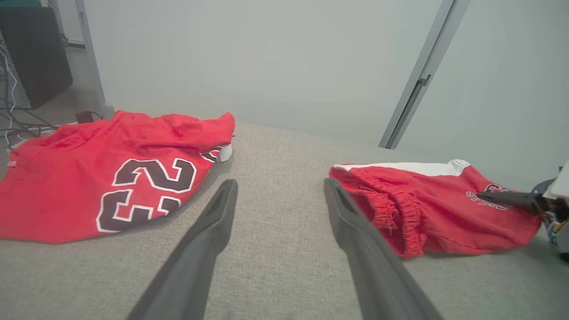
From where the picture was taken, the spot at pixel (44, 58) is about 45.5 in away.
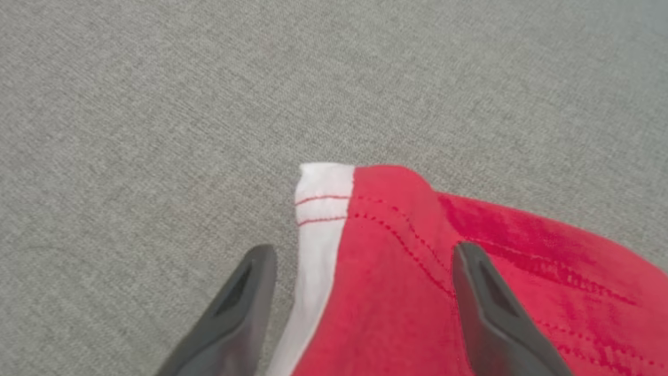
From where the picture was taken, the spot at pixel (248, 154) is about 6.0 in away.
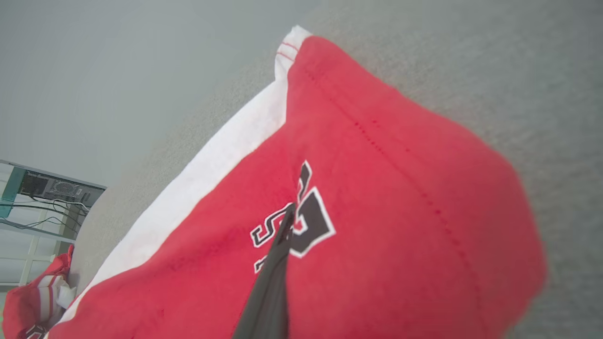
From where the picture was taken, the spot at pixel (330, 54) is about 4.6 in away.
